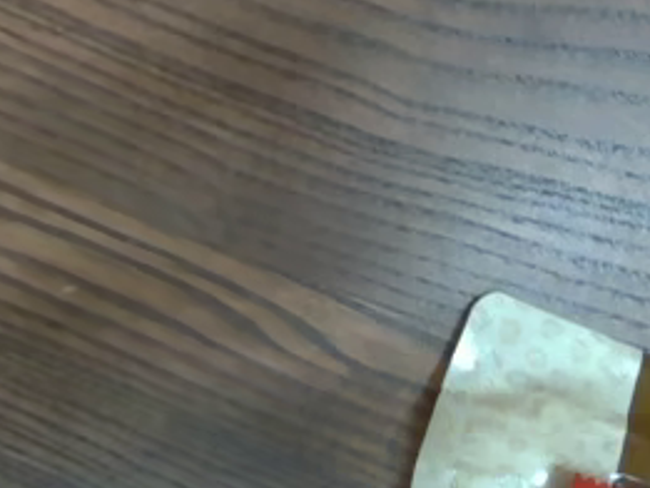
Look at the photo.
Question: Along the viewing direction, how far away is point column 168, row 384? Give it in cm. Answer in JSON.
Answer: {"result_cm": 20.3}

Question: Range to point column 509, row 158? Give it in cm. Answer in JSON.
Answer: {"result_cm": 20.0}

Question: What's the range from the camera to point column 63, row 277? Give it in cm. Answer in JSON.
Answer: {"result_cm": 20.3}

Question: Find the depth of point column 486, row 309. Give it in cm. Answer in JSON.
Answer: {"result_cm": 19.9}

